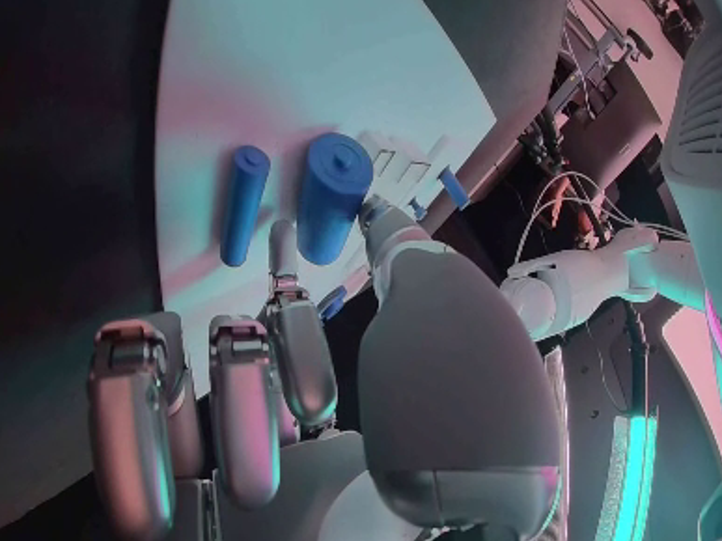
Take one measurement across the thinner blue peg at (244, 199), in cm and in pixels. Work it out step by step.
Physical size ~ 4.6 cm
Endpoints: (233, 266), (253, 147)
Size in the image = sqrt((253 - 233)**2 + (266 - 147)**2) = 121 px
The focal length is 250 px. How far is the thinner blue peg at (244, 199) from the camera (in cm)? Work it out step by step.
Depth = focal length * physical size / size in the image = 250 * 4.6 / 121 = 9.5 cm
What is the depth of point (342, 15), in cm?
7.2
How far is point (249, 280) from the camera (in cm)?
17.3
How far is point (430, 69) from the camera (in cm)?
12.6
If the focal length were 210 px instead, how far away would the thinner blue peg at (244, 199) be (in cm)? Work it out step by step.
Depth = focal length * physical size / size in the image = 210 * 4.6 / 121 = 8.0 cm
